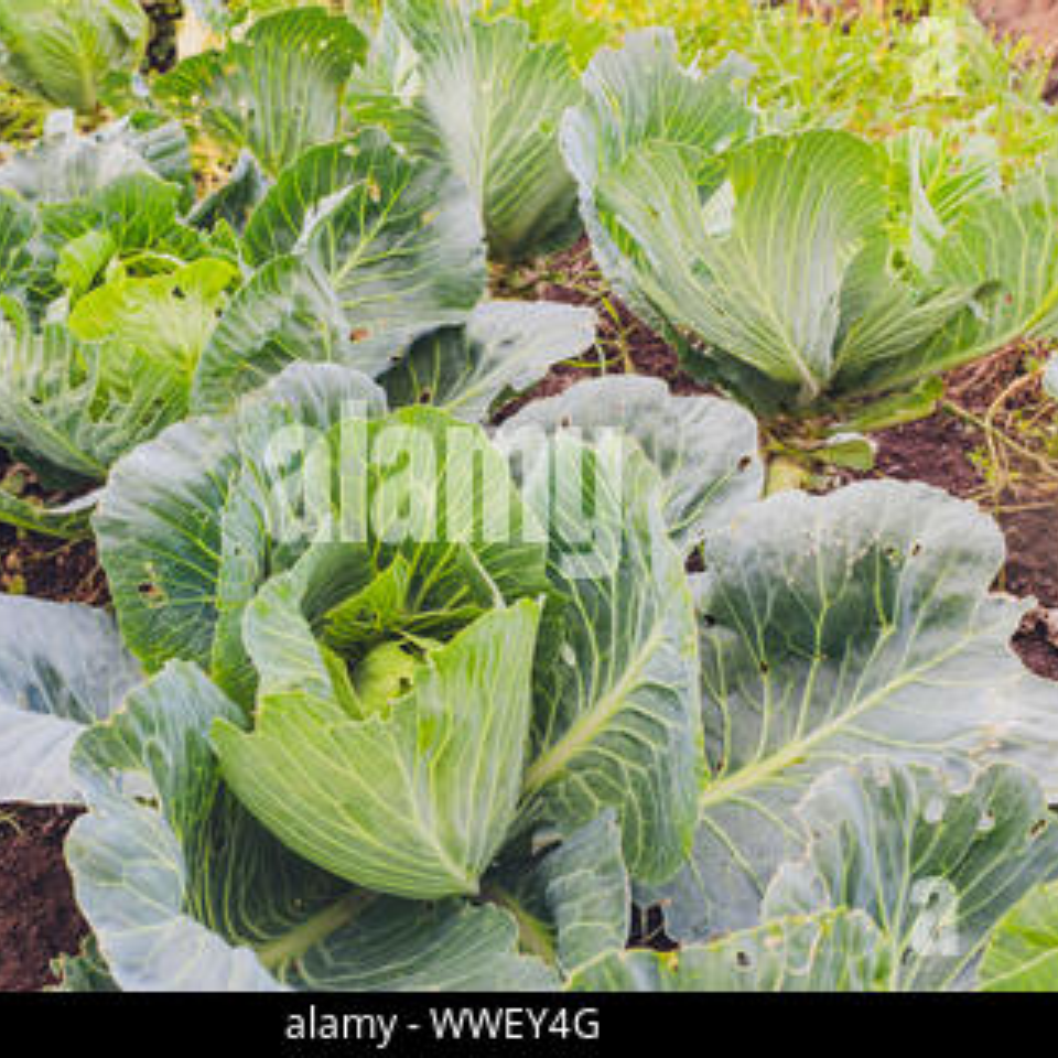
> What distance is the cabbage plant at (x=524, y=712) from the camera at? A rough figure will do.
79 centimetres
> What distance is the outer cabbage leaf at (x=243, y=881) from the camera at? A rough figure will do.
81 centimetres
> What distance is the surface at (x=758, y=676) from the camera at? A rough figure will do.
90 centimetres
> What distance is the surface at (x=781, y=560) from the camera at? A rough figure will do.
88 centimetres
